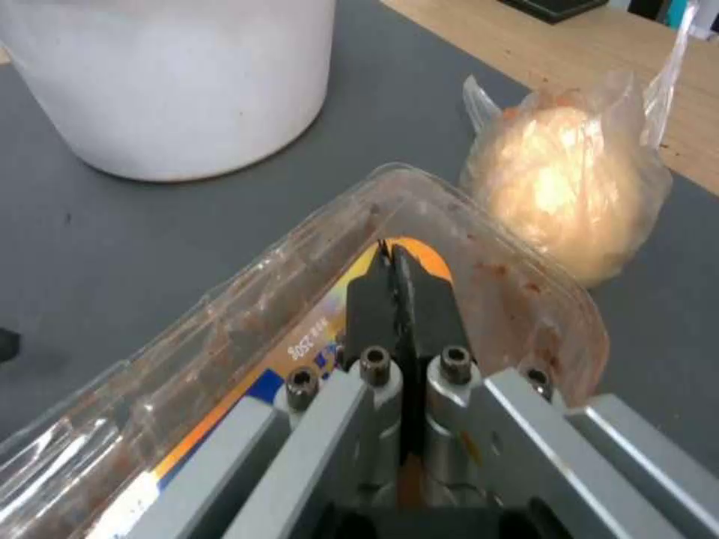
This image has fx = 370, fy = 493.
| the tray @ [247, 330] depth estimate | 16.3 centimeters. |
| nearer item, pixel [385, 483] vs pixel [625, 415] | Pixel [625, 415]. |
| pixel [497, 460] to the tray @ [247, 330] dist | 11.8 centimeters. |
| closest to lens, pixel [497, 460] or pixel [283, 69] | Pixel [497, 460]. |
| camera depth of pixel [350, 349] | 9.6 centimeters. |
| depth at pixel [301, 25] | 20.5 centimeters. |
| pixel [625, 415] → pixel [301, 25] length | 20.2 centimeters. |
